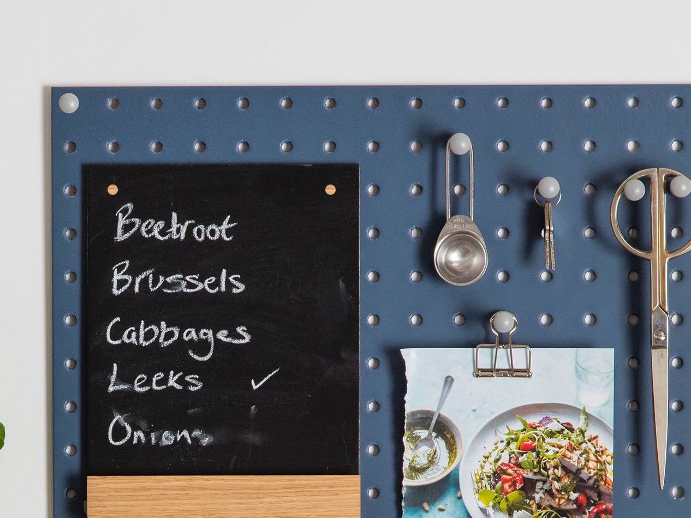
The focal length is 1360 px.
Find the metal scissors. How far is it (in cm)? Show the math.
Pixel: (659, 275)
Endpoints: (656, 168), (661, 489)
Apparent span = sqrt((661 - 656)^2 + (489 - 168)^2) = 321 px
Actual span: about 21.9 cm
Distance = focal length * actual span / apparent span = 1360 * 21.9 / 321 = 92.8 cm
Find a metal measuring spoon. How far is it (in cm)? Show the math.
Pixel: (459, 227)
Endpoints: (457, 134), (461, 285)
Apparent span = sqrt((461 - 457)^2 + (285 - 134)^2) = 151 px
Actual span: about 10.3 cm
Distance = focal length * actual span / apparent span = 1360 * 10.3 / 151 = 92.8 cm
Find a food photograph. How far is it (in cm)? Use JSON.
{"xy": [507, 464], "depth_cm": 94.7}
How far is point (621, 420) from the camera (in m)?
0.949
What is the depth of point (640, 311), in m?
0.950
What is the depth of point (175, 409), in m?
0.944
